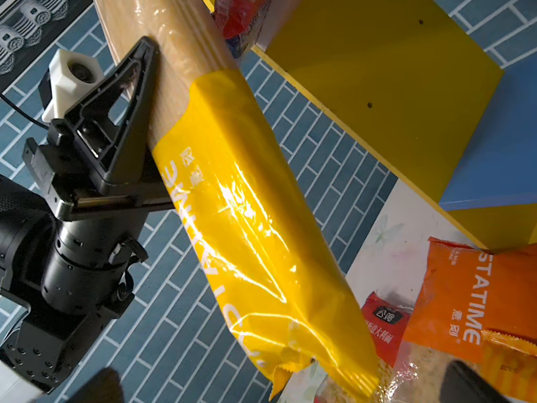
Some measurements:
how far from the yellow pack near (x=286, y=302) are the gripper tips right now
Answer in meters. Just the number. 0.046
